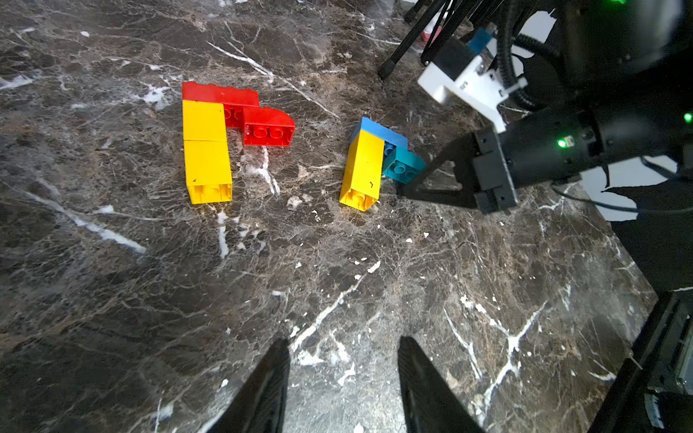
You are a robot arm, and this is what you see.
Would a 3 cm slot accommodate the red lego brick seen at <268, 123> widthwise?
no
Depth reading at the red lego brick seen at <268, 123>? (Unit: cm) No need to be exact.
about 23 cm
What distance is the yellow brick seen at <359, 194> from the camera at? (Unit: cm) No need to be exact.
about 25 cm
